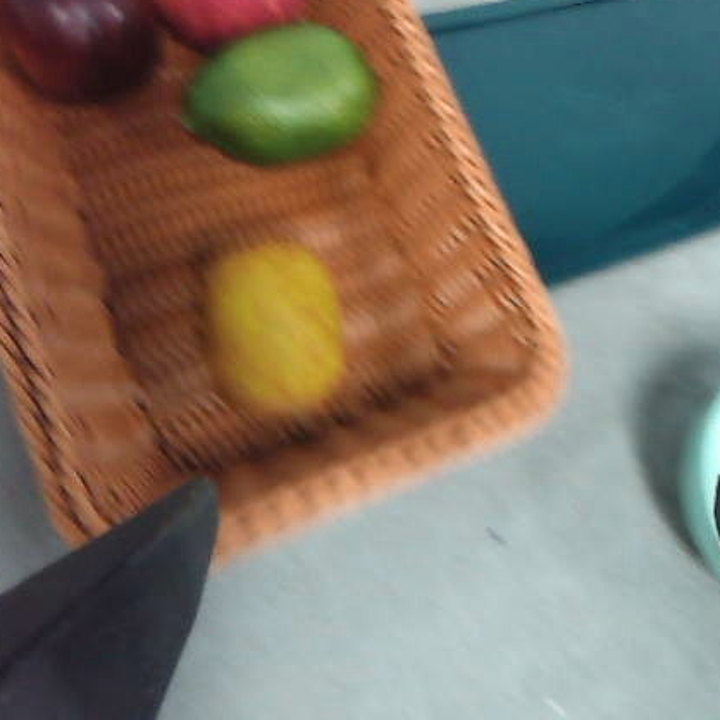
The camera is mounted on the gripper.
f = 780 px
1. For someone being photographed and looking back at this camera, is the tray at pixel column 636, row 109 on their left or right?
a. right
b. left
b
2. Which side edge of the image is the green fruit at pixel column 283, row 93 not nearer to than the dark plum, left or right?
a. right
b. left
b
